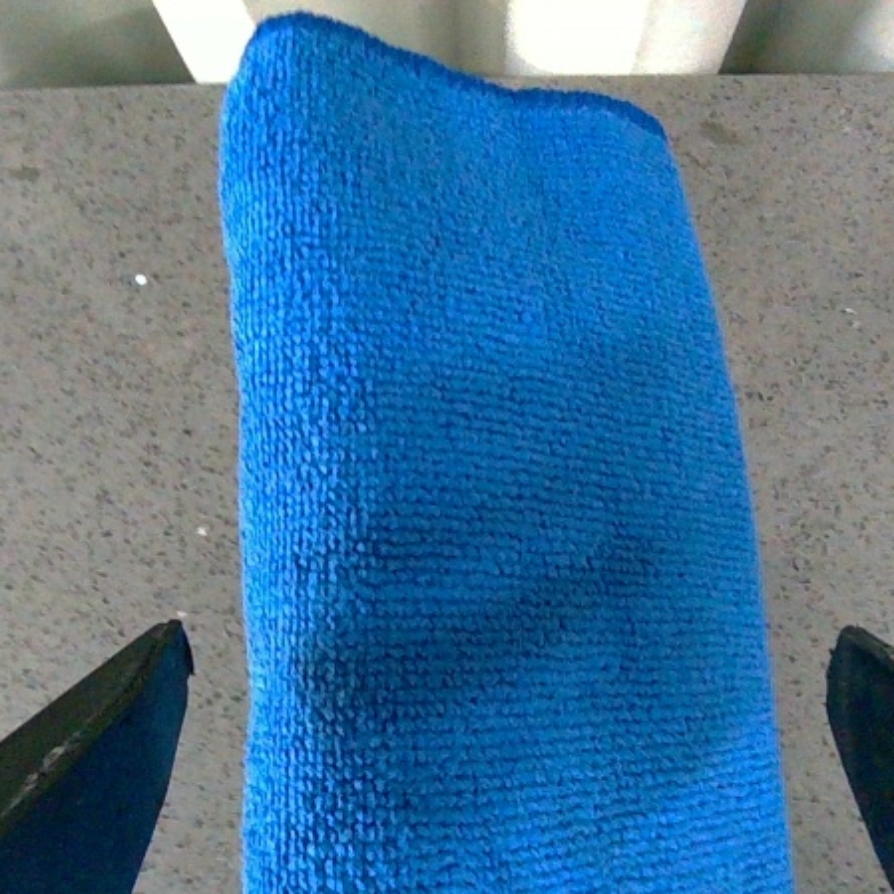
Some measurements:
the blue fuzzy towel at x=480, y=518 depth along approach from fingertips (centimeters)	3
